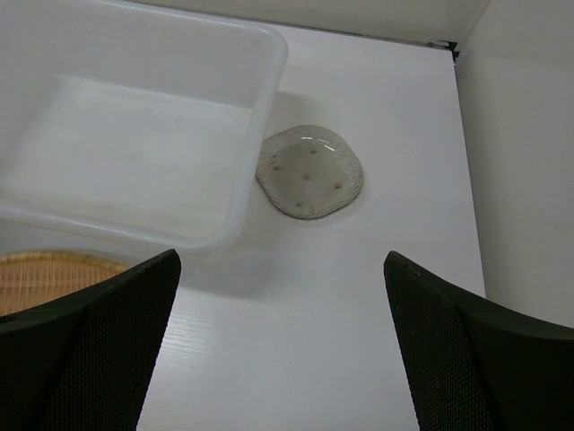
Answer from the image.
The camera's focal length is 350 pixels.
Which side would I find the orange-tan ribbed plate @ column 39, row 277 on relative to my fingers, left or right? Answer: left
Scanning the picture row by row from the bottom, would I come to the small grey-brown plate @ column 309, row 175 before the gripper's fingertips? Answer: no
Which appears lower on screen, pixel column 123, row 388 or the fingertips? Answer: pixel column 123, row 388
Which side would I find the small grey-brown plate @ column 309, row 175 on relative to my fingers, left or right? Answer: right
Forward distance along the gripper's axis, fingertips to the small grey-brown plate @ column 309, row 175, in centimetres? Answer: 27.9 centimetres
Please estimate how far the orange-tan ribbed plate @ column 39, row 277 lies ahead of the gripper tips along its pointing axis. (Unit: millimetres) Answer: 119 millimetres
